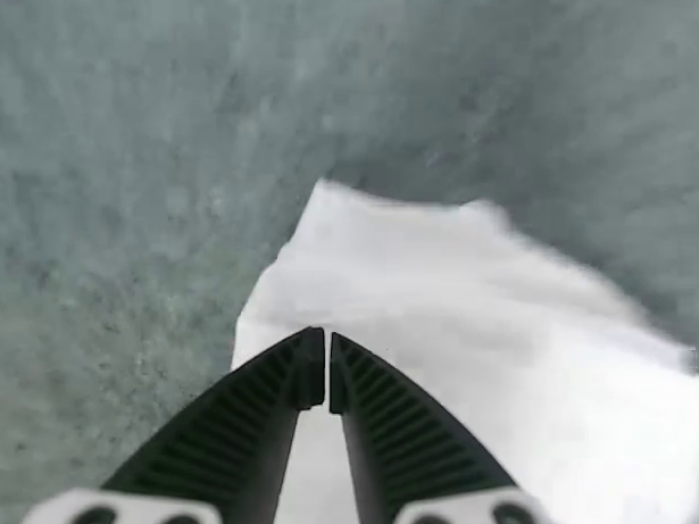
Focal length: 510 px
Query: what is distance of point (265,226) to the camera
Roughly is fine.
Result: Around 14 cm.
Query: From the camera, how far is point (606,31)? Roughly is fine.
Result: Around 15 cm.
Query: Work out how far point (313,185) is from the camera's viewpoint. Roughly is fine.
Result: Around 15 cm.
